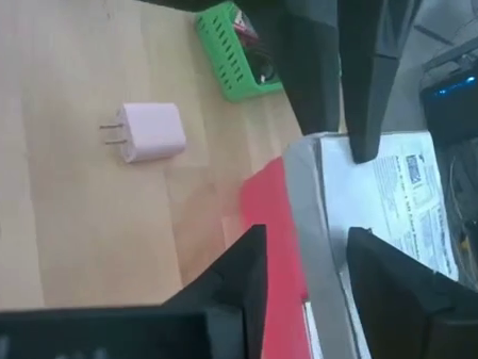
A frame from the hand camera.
For the fingertips to be even with the small pale pink charger cube, the arm must advance 0.16 m.
The left-right offset of the small pale pink charger cube with respect to the end effector is 0.11 m left.
